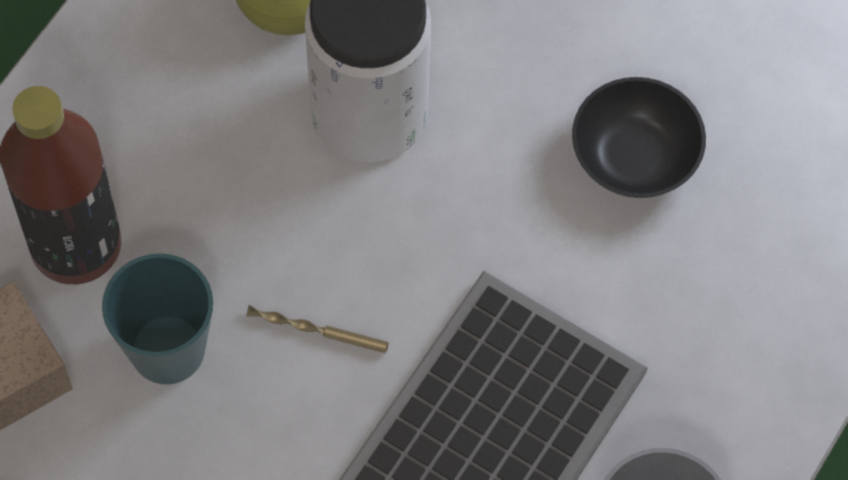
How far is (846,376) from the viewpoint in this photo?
5.420 feet

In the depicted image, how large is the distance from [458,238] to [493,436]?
153mm

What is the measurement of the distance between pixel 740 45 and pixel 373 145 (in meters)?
0.281

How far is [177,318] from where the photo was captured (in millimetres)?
1658

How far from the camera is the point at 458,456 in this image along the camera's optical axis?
1610 mm

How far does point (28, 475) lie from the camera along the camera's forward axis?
161.6 centimetres

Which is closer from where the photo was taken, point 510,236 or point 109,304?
point 109,304

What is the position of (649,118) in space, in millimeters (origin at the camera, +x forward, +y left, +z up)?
(1722, -159, 85)

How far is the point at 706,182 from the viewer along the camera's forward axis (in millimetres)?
1710

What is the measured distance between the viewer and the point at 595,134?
1714 millimetres

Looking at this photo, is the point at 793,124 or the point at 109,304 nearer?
the point at 109,304

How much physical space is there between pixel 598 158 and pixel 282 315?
0.815 feet

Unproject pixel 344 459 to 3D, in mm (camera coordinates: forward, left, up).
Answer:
(1623, 53, -145)

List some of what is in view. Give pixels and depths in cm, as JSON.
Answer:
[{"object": "bottle", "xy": [60, 189], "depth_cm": 154.0}, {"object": "bowl", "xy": [639, 137], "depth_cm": 171.9}]

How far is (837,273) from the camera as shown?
66.25 inches

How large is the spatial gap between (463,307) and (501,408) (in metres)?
0.077

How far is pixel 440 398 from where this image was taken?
1627 mm
